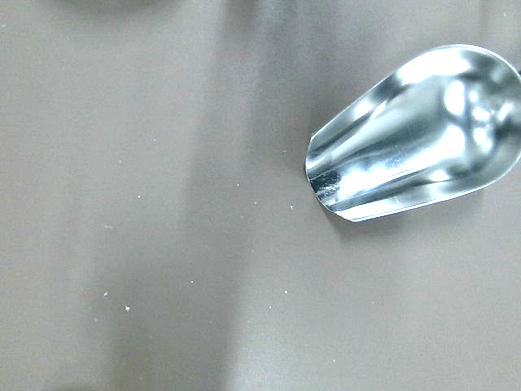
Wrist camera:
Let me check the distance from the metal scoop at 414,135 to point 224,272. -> About 6.7 inches
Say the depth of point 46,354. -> About 11.1 inches
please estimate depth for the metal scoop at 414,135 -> About 10.4 inches
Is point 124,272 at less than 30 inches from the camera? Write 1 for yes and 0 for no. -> 1
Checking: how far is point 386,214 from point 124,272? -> About 8.1 inches
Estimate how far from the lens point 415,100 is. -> About 10.4 inches
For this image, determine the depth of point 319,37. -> About 11.6 inches
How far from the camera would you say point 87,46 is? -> About 11.6 inches
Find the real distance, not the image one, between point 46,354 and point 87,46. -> About 9.4 inches
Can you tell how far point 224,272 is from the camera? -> About 11.3 inches
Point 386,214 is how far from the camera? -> About 11.2 inches
